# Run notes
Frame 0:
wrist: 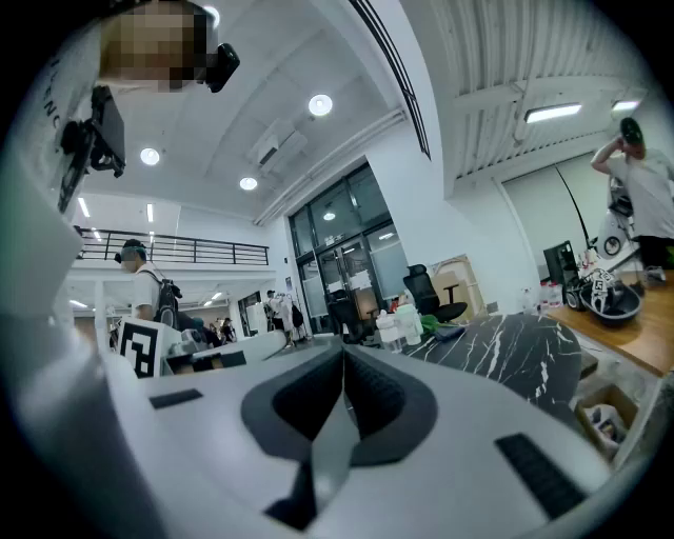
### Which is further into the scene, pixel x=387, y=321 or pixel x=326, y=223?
In this photo, of pixel x=387, y=321 and pixel x=326, y=223, the more distant one is pixel x=326, y=223.

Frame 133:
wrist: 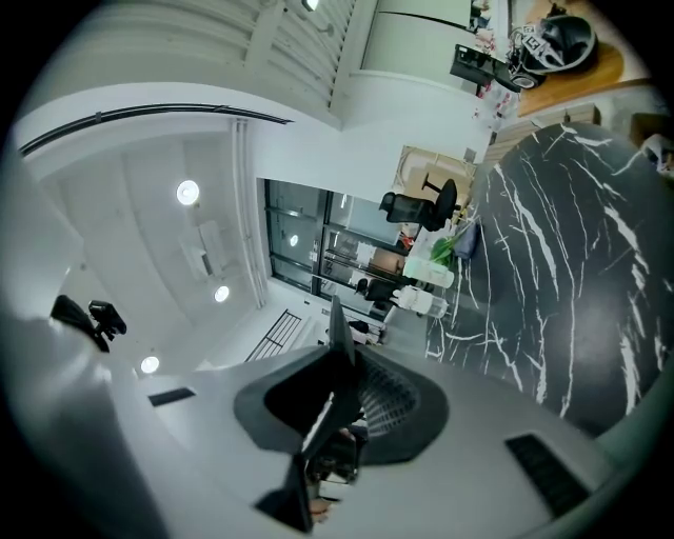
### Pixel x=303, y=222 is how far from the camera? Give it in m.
The distance from the camera to pixel x=303, y=222 comes out to 4.20 m.

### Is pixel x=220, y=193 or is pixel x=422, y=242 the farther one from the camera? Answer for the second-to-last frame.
Of the two, pixel x=220, y=193 and pixel x=422, y=242, the farther is pixel x=220, y=193.

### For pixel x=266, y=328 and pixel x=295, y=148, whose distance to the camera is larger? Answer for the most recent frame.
Comparing pixel x=295, y=148 and pixel x=266, y=328, the more distant object is pixel x=266, y=328.

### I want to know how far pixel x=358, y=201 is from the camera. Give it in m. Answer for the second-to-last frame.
Seen from the camera, pixel x=358, y=201 lies at a depth of 4.29 m.

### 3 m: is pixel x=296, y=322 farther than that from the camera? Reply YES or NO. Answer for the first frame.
YES

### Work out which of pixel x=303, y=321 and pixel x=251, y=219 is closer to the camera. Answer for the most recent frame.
In the depth comparison of pixel x=303, y=321 and pixel x=251, y=219, the closer one is pixel x=251, y=219.

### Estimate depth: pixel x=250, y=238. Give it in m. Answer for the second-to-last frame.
Pixel x=250, y=238 appears at a camera distance of 5.04 m.

